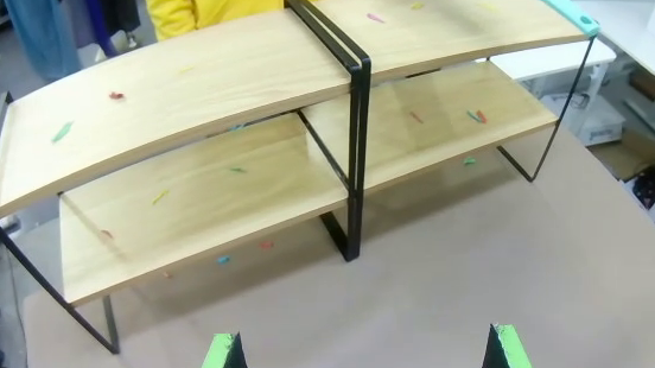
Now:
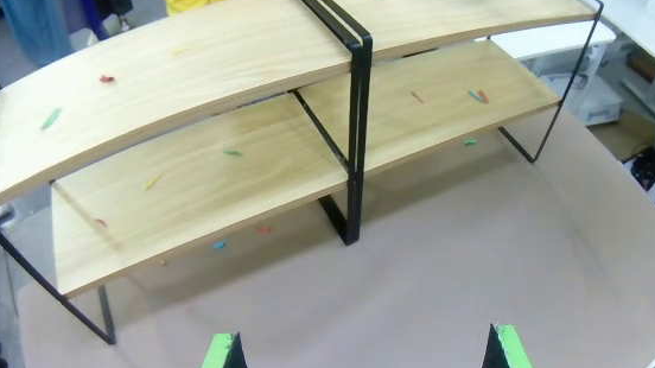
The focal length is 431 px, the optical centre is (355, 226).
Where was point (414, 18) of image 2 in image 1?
[413, 40]
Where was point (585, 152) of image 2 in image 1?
[584, 171]
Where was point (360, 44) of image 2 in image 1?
[359, 66]
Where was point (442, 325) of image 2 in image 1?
[439, 340]
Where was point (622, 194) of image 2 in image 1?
[620, 212]
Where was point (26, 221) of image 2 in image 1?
[32, 233]
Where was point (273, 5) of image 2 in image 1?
[277, 27]
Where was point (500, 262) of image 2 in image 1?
[498, 279]
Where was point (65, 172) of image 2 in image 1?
[75, 184]
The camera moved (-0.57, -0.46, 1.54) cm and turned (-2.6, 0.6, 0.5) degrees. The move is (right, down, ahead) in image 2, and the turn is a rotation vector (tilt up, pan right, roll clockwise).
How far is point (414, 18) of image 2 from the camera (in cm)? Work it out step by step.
Match in image 1: (413, 40)
Lens distortion: too large to triangulate
Depth by eye ≈ 44.3 cm
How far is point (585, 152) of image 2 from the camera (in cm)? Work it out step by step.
Match in image 1: (584, 171)
Lens distortion: too large to triangulate
Depth by eye ≈ 82.4 cm
